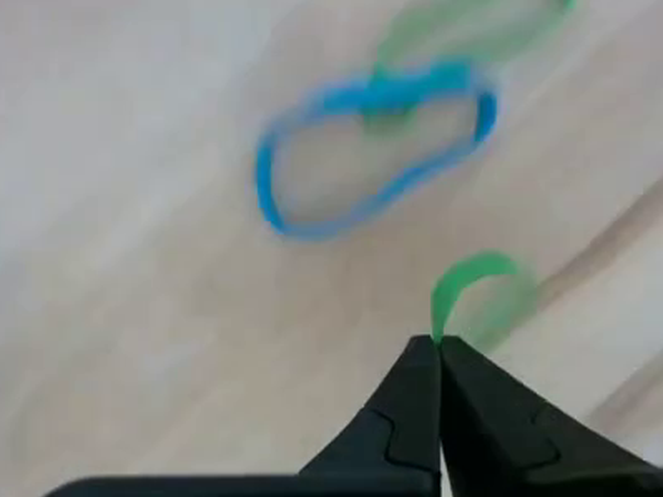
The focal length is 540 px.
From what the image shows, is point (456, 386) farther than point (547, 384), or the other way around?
point (547, 384)

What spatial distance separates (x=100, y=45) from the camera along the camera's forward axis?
0.148 metres

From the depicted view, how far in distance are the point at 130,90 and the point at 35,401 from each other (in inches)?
3.68

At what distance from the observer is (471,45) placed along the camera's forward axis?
0.152 meters

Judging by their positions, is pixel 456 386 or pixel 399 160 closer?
pixel 456 386

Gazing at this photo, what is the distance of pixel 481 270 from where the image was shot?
0.535ft

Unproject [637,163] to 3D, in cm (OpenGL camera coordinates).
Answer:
(9.6, 2.7, -16.0)

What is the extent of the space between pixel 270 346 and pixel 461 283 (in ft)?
0.201

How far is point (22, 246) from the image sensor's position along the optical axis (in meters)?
0.156

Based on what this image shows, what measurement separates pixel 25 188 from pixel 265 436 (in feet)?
0.321

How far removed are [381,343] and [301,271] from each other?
0.033 metres

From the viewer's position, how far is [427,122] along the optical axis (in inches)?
6.11

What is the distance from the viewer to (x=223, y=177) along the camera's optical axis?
6.11 inches

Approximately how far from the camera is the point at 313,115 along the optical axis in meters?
0.154

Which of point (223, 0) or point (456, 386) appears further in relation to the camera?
point (223, 0)

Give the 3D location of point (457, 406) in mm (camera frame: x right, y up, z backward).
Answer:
(19, -24, -80)

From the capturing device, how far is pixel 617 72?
6.12 inches
